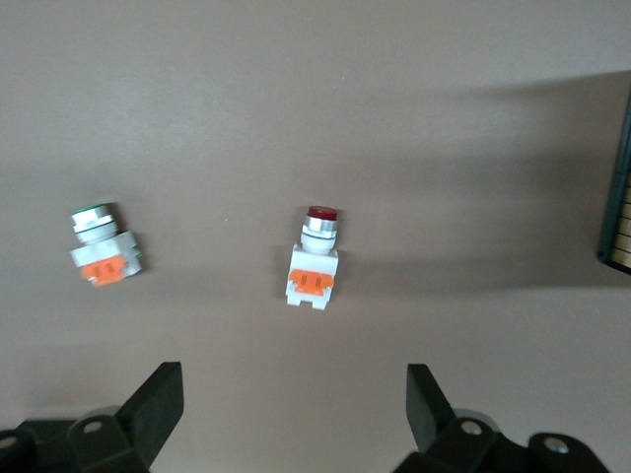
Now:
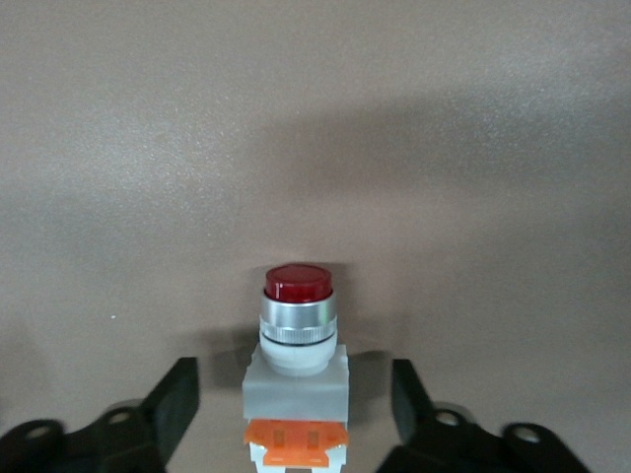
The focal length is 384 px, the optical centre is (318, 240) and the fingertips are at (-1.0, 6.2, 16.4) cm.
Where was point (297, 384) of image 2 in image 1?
[316, 255]
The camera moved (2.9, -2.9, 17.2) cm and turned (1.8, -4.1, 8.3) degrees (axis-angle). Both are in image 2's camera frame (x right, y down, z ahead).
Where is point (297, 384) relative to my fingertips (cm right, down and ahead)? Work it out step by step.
Match in image 1: (316, 255)
Lens distortion: small
Corrected for the turn = (316, 255) rotated by (-1.8, 4.1, -8.3) degrees = (347, 265)
Disparity in y = 265 − 384 = -119 px
Pixels from centre = 265 − 240 = 25 px
Depth = (focal length × move down − pixels from centre × move ahead) ÷ disparity = (384 × (-2.9) − 25 × 17.2) ÷ (-119) = (-1113.6 − 430) ÷ (-119) = -1543.6 ÷ (-119) = 13.0 cm
Right of the camera = (x − centre x) × depth ÷ focal length = (297 − 318) × 13.0 ÷ 384 = -0.7 cm
Down from the camera = (y − centre y) × depth ÷ focal length = (384 − 240) × 13.0 ÷ 384 = 4.9 cm
Offset = (right, down, depth) − fingertips = (-0.7, 4.9, 13.0) − (-1.0, 6.2, 16.4) = (0.3, -1.3, -3.4) cm
Between the fingers? maybe
